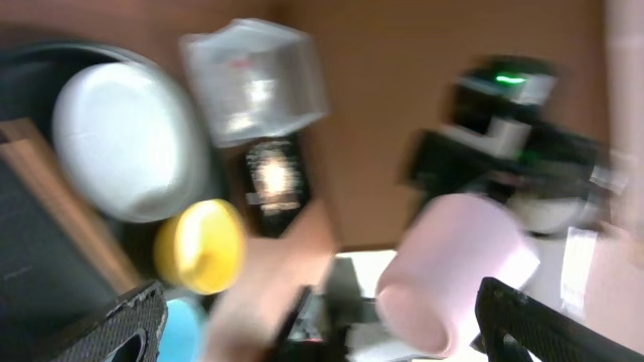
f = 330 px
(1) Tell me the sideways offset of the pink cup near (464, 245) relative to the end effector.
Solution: right 0.083 metres
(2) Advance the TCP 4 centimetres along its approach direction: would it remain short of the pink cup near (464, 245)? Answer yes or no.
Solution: yes
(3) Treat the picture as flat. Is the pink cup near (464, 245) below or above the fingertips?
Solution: above
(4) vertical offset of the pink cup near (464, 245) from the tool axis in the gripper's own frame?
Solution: down 0.045 metres
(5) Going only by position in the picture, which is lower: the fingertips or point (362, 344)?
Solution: point (362, 344)
